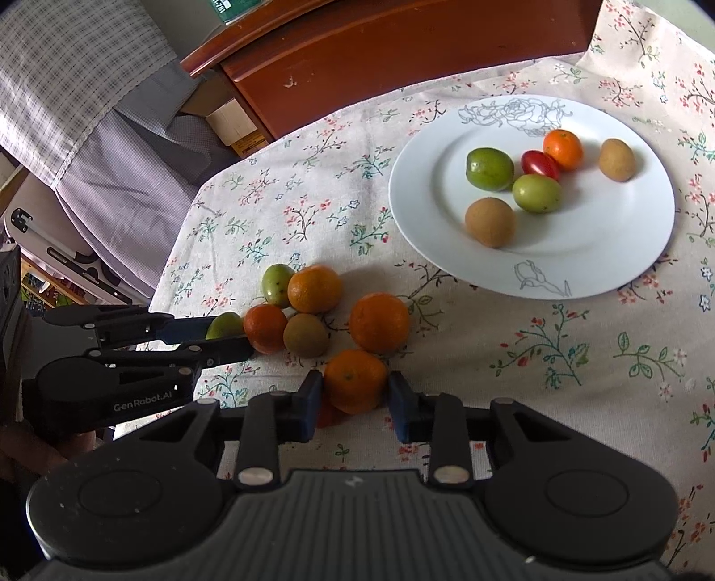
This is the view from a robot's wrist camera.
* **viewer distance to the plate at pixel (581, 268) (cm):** 14.1
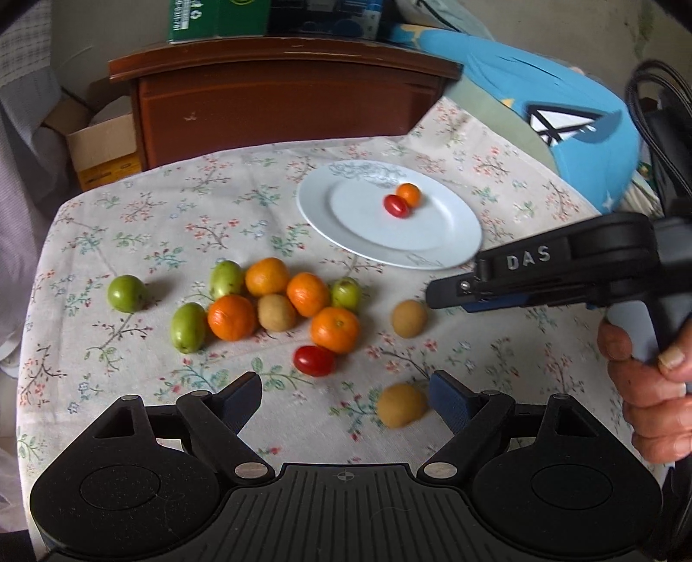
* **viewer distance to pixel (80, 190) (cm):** 39.3
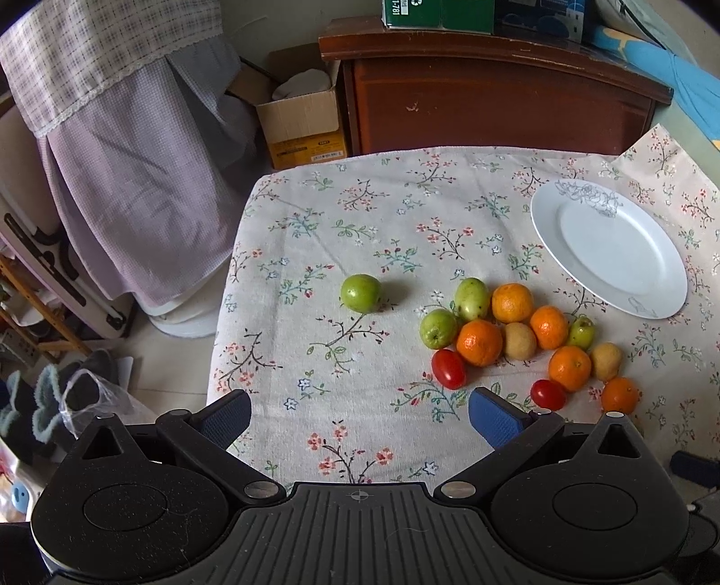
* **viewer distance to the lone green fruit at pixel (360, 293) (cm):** 24.3
